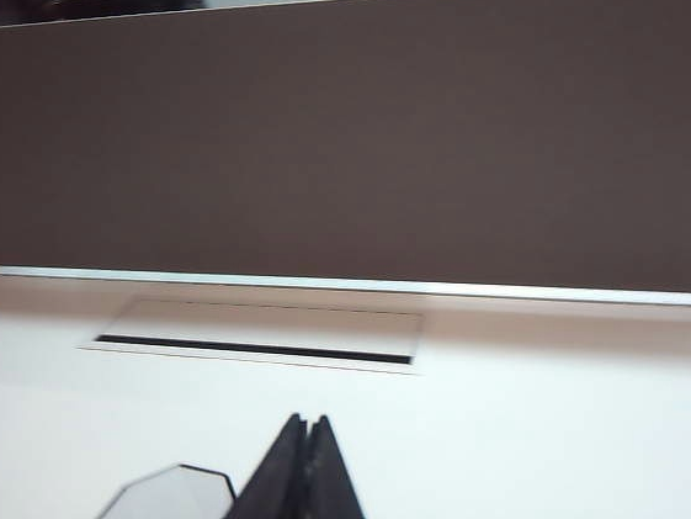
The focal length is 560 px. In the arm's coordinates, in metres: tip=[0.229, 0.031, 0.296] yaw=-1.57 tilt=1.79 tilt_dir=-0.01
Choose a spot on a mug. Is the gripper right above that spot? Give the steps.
Mug: pixel (166, 493)
Where the gripper would land: below the image
Error right in the image ≈ -0.121 m
Error up in the image ≈ 0.179 m
Image right, in the arm's axes = (cos(yaw), sin(yaw)) = (cos(-1.57), sin(-1.57)) = (0.001, -1.000)
Image up, in the arm's axes = (-sin(yaw), cos(yaw)) = (1.000, 0.001)
Move = error right * image right + error up * image up = -0.121 * (0.001, -1.000) + 0.179 * (1.000, 0.001) = (0.179, 0.121) m
Target = tip + move = (0.229, 0.031) + (0.179, 0.121) = (0.408, 0.152) m
Distance to move = sqrt(0.179^2 + 0.121^2) = 0.216 m
Lined up (within 0.02 m)? 0.216 >= 0.02, so no
